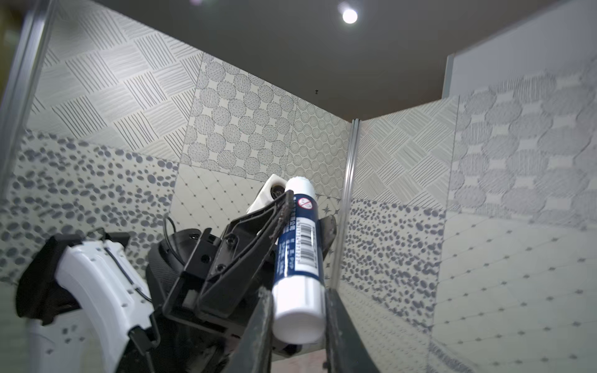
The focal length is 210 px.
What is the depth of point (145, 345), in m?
0.200
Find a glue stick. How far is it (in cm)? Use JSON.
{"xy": [299, 290], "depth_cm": 8.3}
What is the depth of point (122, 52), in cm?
55.8
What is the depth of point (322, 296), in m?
0.086
